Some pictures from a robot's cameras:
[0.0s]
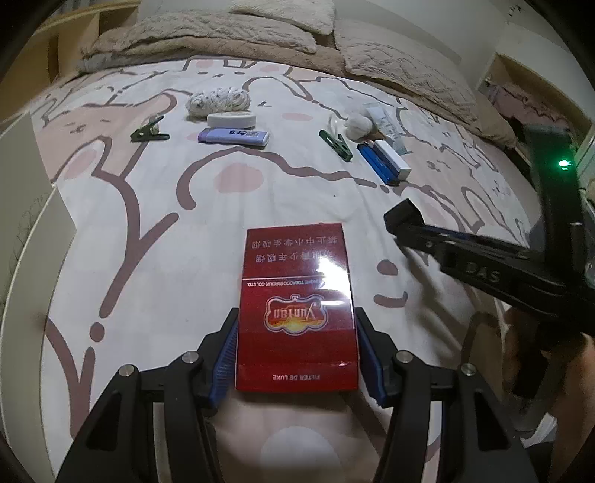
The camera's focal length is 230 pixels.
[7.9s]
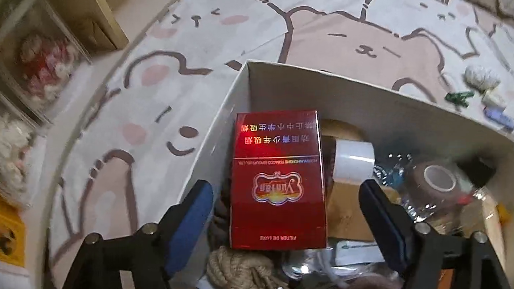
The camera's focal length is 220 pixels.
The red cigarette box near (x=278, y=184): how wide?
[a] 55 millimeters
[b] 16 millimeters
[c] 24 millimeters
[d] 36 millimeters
[a] 55 millimeters
